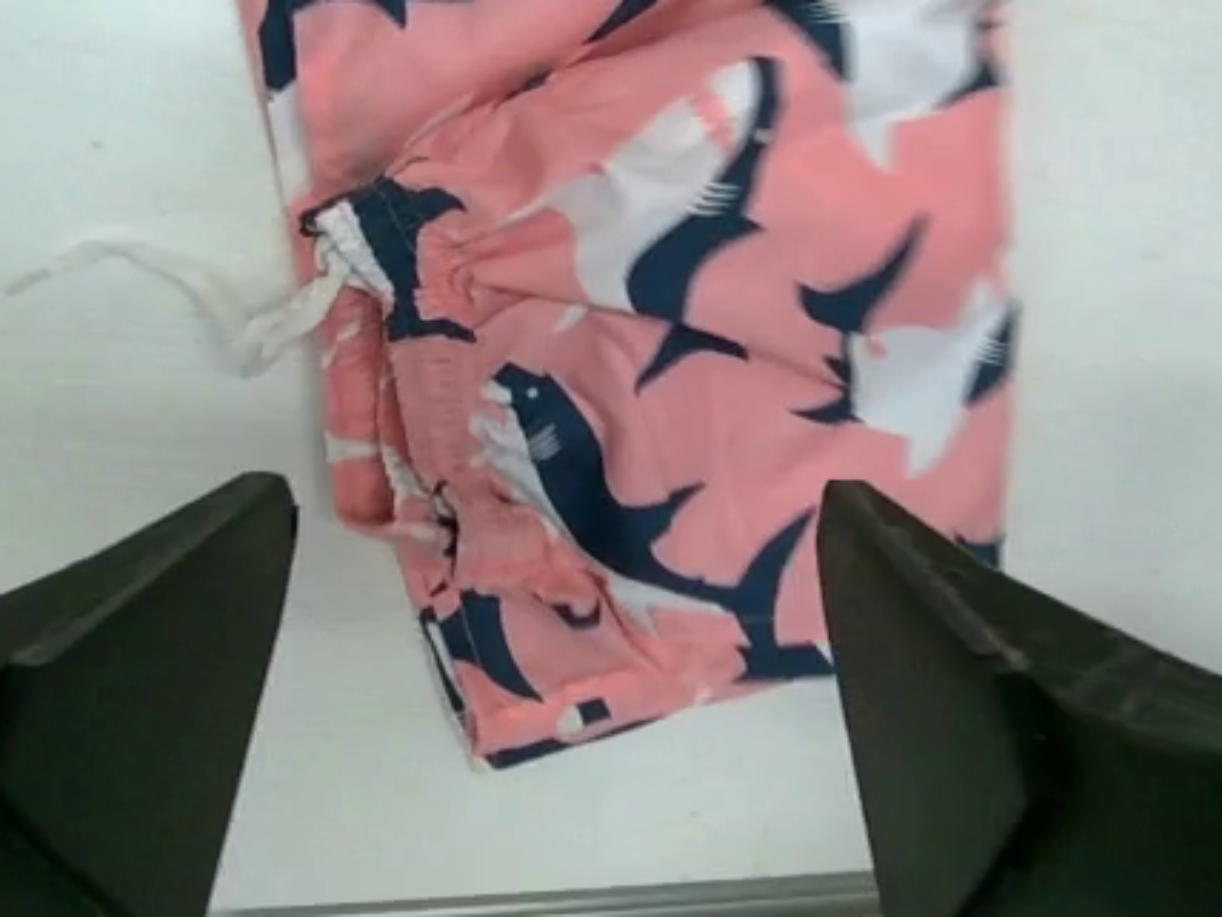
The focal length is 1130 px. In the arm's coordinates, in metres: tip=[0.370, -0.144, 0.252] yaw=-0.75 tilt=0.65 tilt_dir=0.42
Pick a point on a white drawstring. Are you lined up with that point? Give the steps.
White drawstring: pixel (246, 335)
Where the gripper would land, going straight down: (390, 245)
Gap right in the picture ≈ -0.044 m
Gap up in the picture ≈ -0.035 m
Picture right, in the arm's axes = (cos(yaw), sin(yaw)) = (cos(-0.75), sin(-0.75)) = (0.732, -0.682)
Picture up, in the arm's axes = (-sin(yaw), cos(yaw)) = (0.682, 0.732)
Move = gap right · picture right + gap up · picture up = -0.044 · (0.732, -0.682) + (-0.035) · (0.682, 0.732) = (-0.056, 0.004) m
Target = tip + move = (0.370, -0.144) + (-0.056, 0.004) = (0.314, -0.140) m
Distance to move = √((-0.056)² + 0.004²) = 0.056 m
Lined up (within 0.02 m)? 0.056 ≥ 0.02, so no
